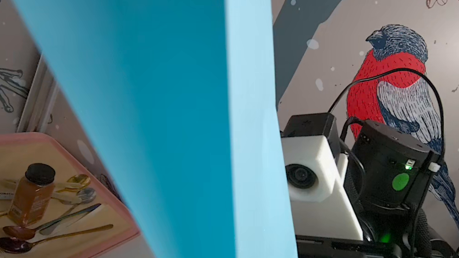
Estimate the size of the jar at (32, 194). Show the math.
Real span ≈ 11.1 cm
Endpoints: (22, 225), (43, 164)
Span in the image = √((43 − 22)² + (225 − 164)²) = 65 px
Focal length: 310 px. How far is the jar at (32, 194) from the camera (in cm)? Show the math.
Depth = focal length × real span / span in the image = 310 × 11.1 / 65 = 52.9 cm
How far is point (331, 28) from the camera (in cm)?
61.5
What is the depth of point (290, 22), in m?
0.628
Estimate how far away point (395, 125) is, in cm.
62.6
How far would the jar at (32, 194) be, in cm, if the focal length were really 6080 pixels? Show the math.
Depth = focal length × real span / span in the image = 6080 × 11.1 / 65 = 1038.3 cm
